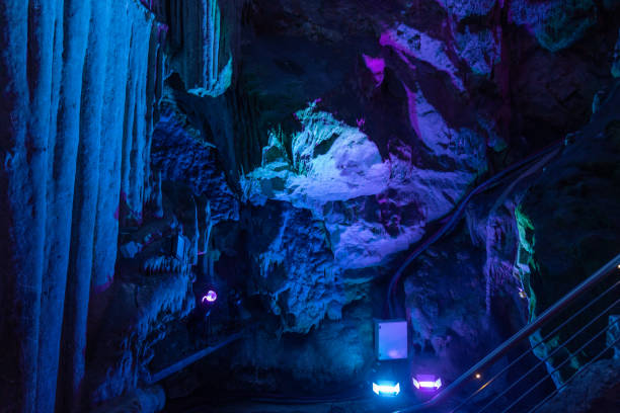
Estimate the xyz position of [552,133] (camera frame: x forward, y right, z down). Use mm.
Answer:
(6312, 4268, -1292)

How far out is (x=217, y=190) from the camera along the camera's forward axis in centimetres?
688

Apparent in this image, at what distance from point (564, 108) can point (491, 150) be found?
134 cm

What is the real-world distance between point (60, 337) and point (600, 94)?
18.3 ft

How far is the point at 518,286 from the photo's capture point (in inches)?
198

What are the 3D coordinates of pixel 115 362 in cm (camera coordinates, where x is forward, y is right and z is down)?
(228, -123, 99)

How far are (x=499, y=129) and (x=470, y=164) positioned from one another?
785 millimetres

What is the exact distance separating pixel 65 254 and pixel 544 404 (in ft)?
8.19

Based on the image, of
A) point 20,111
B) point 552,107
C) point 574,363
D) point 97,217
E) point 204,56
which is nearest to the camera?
point 20,111

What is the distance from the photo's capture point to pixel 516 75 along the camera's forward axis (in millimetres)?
6391

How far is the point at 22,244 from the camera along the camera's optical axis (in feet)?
5.48

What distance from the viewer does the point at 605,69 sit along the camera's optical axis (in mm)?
5746

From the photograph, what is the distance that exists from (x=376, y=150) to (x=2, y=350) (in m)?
4.68

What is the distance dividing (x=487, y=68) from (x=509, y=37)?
91 centimetres

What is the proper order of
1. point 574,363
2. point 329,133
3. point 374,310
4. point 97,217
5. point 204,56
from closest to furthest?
1. point 97,217
2. point 574,363
3. point 204,56
4. point 329,133
5. point 374,310

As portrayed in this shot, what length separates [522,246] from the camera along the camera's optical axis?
13.4 ft

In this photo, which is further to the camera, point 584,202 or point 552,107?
point 552,107

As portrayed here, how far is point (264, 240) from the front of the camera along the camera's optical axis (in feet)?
23.2

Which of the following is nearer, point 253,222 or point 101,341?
point 101,341

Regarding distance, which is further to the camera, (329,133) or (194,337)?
(194,337)

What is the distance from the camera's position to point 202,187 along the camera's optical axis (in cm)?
678

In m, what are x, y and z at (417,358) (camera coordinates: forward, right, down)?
(6.87, 2.06, 2.92)

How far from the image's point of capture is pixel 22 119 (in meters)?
1.64
